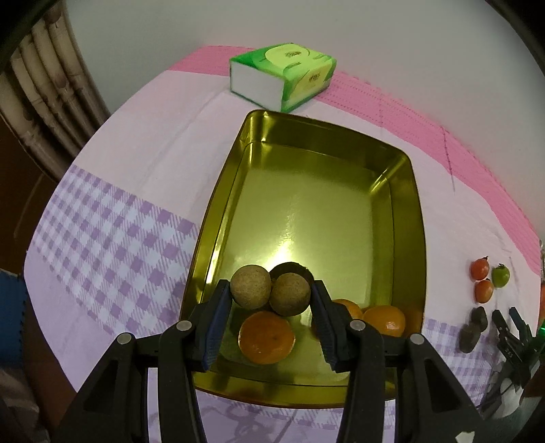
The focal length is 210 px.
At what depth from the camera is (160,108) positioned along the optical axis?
0.788 feet

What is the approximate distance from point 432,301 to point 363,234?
0.120 m

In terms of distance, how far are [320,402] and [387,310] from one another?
3.57 inches

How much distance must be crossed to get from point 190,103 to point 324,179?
21.8cm

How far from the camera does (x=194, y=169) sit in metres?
0.204

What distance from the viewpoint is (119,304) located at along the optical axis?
151mm

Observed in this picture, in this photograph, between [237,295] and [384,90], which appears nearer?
[237,295]

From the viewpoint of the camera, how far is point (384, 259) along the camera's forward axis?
0.189 metres

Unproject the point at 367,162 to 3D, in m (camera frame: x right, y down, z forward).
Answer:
(0.109, -0.080, 0.213)

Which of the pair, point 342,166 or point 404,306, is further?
point 342,166

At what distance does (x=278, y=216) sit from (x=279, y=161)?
6.5cm

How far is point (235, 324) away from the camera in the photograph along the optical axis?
0.159 meters

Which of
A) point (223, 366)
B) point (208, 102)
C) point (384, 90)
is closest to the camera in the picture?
point (223, 366)

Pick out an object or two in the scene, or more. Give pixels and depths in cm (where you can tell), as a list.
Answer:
- gold rectangular metal tin (402, 164): 18.7 cm
- dark round fruit (291, 268)
- green-and-white tissue pack (283, 80): 19.5 cm

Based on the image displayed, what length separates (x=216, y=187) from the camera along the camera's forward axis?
0.144m

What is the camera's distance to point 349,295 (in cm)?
17.5

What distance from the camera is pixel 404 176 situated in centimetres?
18.6

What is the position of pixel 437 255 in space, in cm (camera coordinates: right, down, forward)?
(20.4, 2.9, 19.8)
